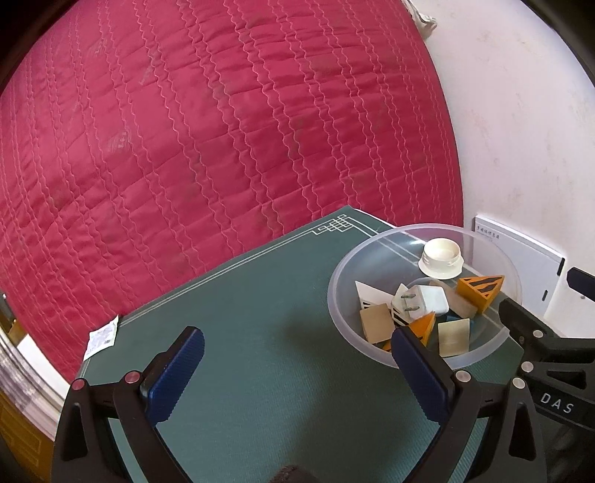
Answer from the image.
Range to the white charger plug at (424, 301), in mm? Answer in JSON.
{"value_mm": 180}
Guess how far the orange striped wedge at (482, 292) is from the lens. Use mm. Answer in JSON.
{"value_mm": 173}
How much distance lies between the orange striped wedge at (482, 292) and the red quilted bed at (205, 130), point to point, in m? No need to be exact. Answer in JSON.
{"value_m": 0.52}
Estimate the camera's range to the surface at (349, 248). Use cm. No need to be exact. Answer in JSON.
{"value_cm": 38}
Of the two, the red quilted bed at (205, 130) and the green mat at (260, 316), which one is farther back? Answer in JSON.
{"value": "red quilted bed"}
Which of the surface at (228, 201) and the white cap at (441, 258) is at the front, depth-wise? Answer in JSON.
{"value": "white cap at (441, 258)"}
